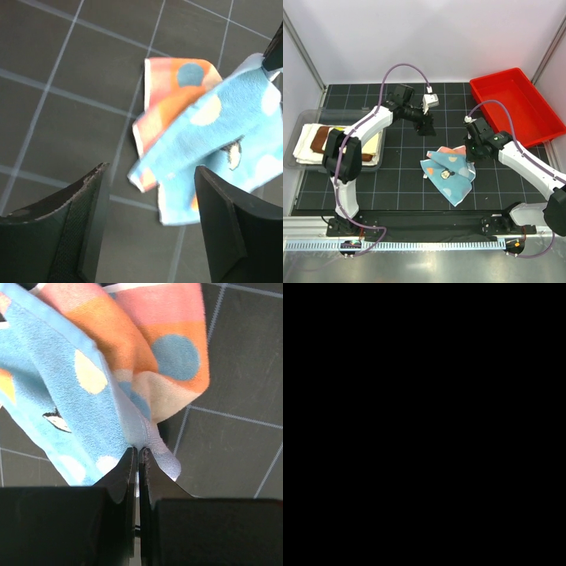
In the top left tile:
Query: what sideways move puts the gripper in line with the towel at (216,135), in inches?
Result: 3.0 inches right.
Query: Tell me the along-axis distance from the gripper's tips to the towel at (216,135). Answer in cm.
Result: Approximately 10.6 centimeters.
